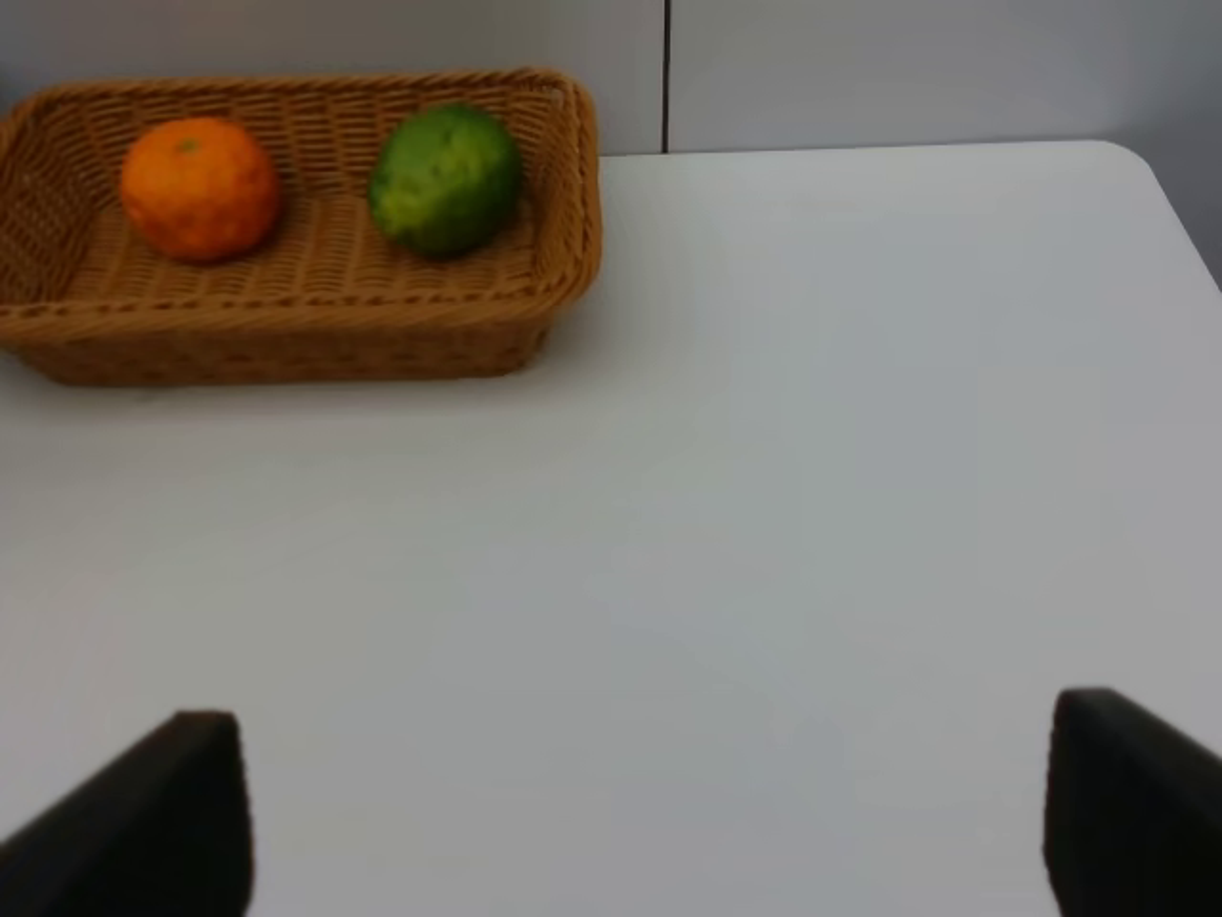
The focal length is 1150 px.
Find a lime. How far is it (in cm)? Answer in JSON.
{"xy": [447, 172], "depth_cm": 55.9}
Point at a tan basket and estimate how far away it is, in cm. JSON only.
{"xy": [329, 304], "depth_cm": 49.2}
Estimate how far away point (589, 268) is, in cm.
50.6
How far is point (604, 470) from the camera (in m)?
0.511
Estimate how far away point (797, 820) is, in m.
0.394
